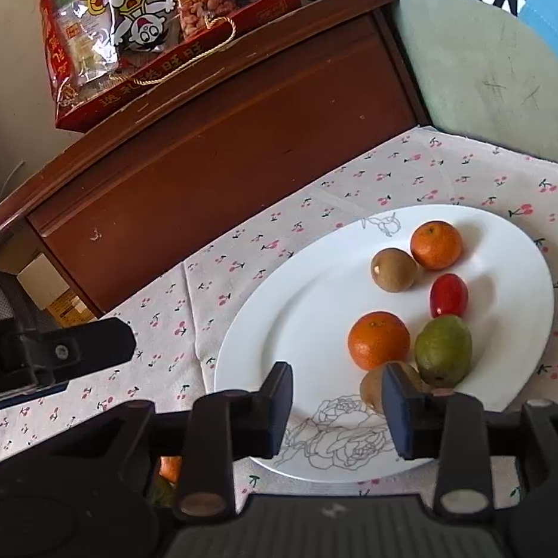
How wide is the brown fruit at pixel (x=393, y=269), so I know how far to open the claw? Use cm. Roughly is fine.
3 centimetres
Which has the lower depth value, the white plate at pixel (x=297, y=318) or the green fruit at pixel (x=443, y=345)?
The green fruit
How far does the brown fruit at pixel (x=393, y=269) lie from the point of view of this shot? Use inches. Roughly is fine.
10 inches
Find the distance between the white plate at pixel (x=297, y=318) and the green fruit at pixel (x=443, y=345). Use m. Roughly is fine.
0.12 metres
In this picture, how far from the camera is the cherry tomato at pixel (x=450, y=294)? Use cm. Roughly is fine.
23 centimetres
